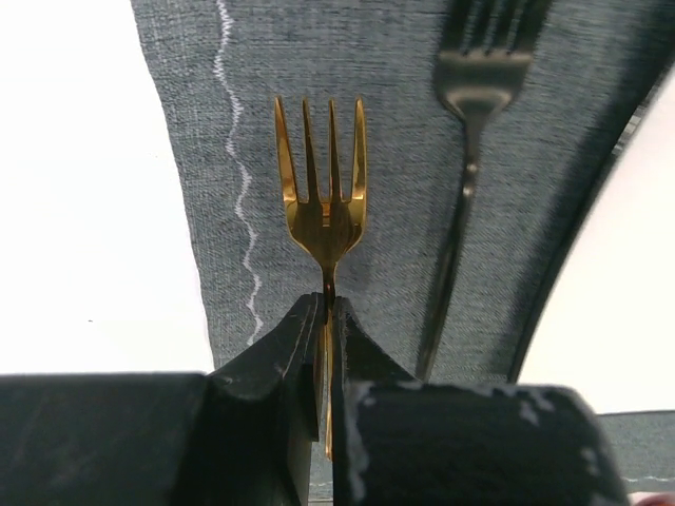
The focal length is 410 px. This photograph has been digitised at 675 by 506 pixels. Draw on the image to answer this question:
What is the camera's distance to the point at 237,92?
11.8 cm

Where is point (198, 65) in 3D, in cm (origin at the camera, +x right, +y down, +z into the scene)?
(-4.0, -5.3, 11.3)

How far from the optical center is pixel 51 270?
0.157 m

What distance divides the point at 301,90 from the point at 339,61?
0.52 inches

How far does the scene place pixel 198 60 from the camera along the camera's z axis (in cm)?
11.2

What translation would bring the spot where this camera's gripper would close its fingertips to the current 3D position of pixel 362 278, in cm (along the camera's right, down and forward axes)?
(1.3, -0.8, 1.4)

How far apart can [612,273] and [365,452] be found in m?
0.162

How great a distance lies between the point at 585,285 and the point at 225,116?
0.144 metres

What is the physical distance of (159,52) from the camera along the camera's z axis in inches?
4.35

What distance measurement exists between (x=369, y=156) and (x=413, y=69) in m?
0.029

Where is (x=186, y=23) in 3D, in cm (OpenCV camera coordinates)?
(-4.1, -6.1, 10.7)

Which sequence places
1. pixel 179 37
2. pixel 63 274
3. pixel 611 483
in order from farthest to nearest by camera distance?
pixel 63 274 > pixel 179 37 > pixel 611 483

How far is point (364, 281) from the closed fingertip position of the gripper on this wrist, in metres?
0.021

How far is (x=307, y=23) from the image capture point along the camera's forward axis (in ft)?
0.354

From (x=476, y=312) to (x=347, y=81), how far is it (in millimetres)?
110

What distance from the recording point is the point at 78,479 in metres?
0.029

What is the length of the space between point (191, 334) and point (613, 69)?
18.1 centimetres

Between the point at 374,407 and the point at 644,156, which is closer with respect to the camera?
the point at 374,407

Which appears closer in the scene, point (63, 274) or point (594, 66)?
point (594, 66)

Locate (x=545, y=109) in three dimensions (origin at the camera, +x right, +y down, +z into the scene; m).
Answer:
(0.061, -0.044, 0.123)

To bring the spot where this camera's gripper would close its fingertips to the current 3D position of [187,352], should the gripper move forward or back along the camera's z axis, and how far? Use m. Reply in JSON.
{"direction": "forward", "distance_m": 0.041}

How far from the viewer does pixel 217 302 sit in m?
0.170

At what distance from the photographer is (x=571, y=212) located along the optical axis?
0.474 ft

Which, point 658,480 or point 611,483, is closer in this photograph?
point 611,483

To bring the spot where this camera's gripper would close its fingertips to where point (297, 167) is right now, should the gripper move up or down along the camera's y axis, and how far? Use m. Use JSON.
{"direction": "up", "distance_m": 0.045}

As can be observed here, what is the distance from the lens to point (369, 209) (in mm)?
143

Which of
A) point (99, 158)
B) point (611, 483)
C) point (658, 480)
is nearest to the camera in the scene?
point (611, 483)
